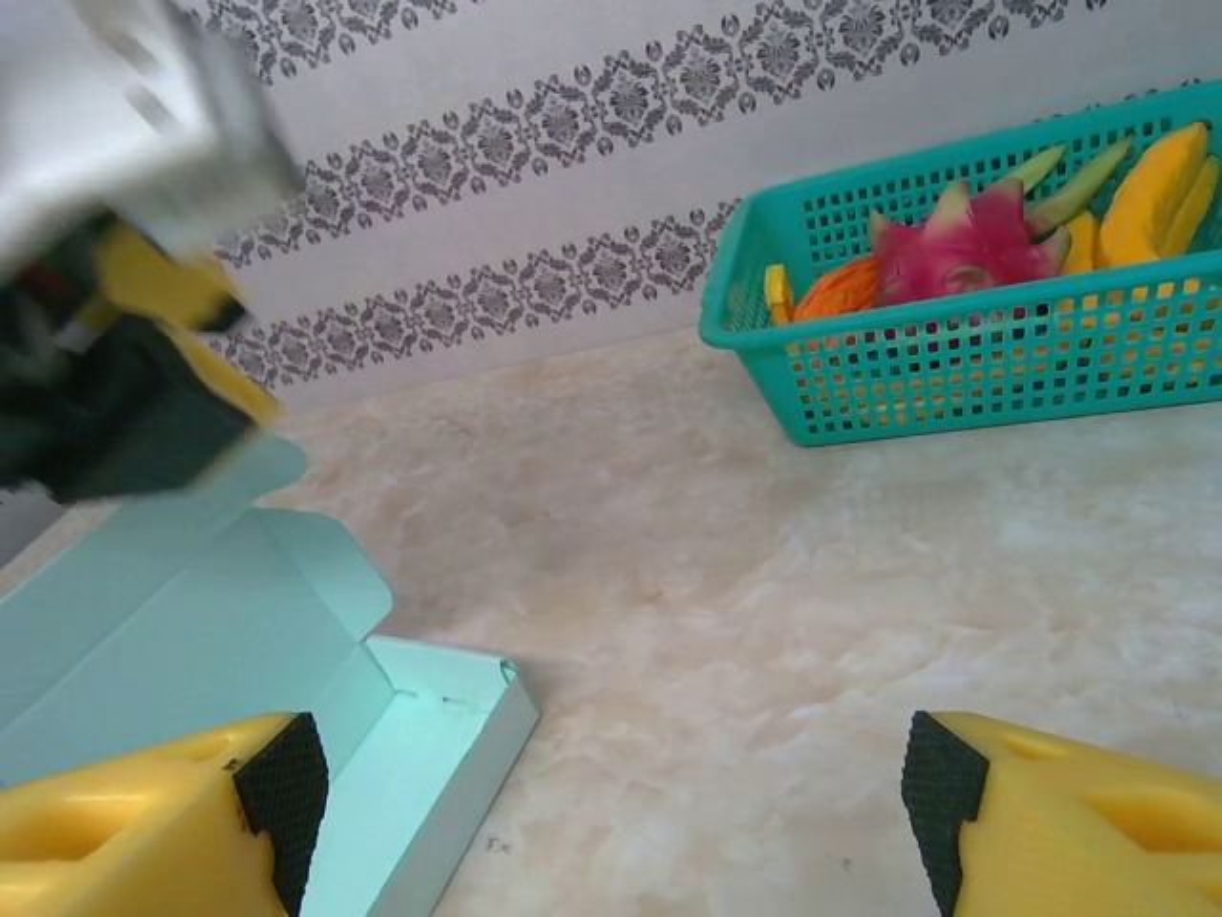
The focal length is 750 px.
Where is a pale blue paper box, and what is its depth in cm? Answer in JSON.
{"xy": [205, 610], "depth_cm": 34.1}
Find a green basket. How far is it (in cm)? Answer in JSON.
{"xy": [1121, 339], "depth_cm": 38.3}
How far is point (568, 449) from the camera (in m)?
0.590
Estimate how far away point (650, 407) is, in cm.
60.2
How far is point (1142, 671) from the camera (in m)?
0.304
